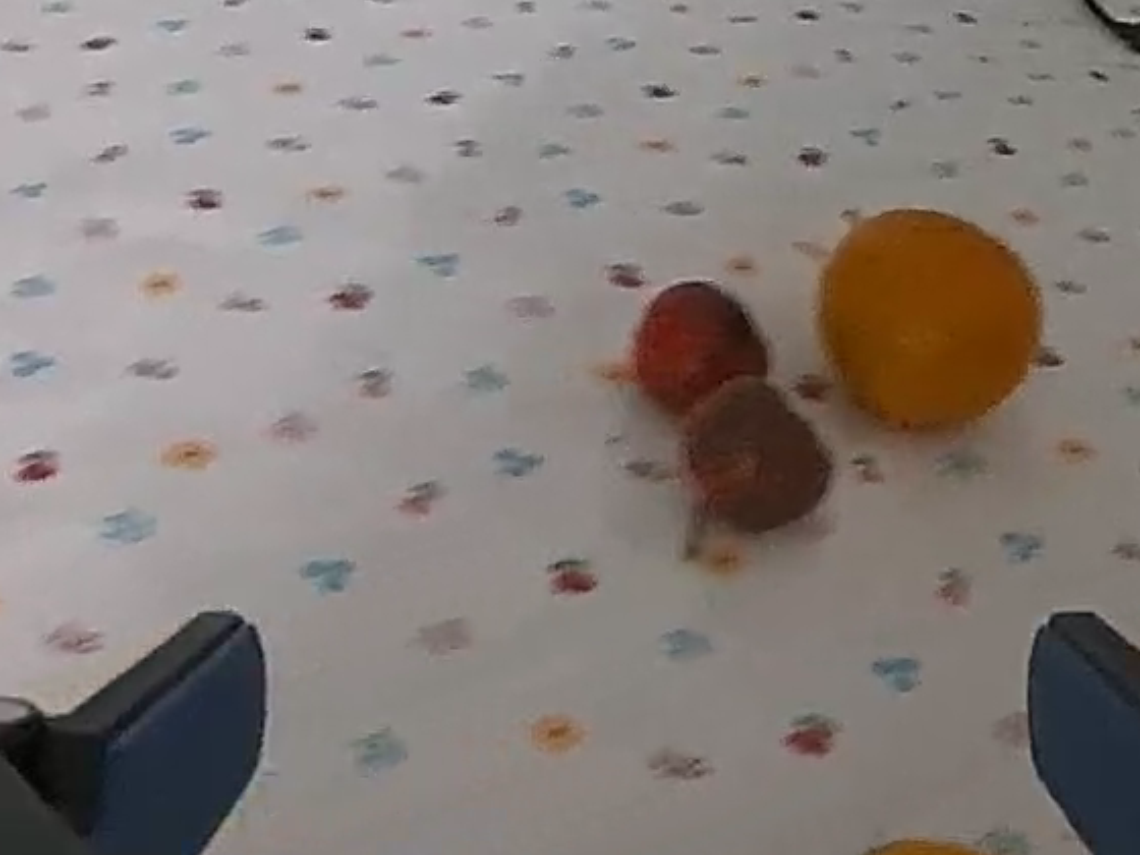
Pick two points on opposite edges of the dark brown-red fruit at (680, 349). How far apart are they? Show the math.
Real span: about 2.3 cm
Edge pixels: (634, 373), (748, 315)
Span in pixels = sqrt((748 - 634)^2 + (373 - 315)^2) = 128 px
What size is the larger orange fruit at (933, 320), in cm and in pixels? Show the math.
Real span: about 4.1 cm
Edge pixels: (821, 320), (1041, 320)
Span in pixels = 1041 - 821 = 220 px
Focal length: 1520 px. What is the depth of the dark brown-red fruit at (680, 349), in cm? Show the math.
Distance from the camera = focal length * real span / span in pixels = 1520 * 2.3 / 128 = 27.3 cm
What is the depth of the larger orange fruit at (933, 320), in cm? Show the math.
Distance from the camera = focal length * real span / span in pixels = 1520 * 4.1 / 220 = 28.3 cm
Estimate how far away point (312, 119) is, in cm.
34.2
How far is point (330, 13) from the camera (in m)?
0.39
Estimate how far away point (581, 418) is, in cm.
27.0
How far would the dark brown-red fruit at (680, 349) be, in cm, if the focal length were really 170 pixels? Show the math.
Distance from the camera = focal length * real span / span in pixels = 170 * 2.3 / 128 = 3.1 cm
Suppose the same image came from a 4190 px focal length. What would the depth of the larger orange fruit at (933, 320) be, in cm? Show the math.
Distance from the camera = focal length * real span / span in pixels = 4190 * 4.1 / 220 = 78.1 cm
